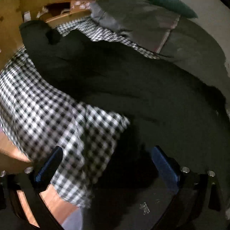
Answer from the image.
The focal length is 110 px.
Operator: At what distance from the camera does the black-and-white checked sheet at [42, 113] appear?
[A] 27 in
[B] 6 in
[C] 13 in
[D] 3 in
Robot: [B] 6 in
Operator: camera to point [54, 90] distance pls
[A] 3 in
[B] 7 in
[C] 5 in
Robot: [B] 7 in
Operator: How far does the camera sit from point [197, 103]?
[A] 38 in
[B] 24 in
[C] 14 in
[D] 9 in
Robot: [D] 9 in
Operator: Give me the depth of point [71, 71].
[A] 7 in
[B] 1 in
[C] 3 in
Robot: [A] 7 in
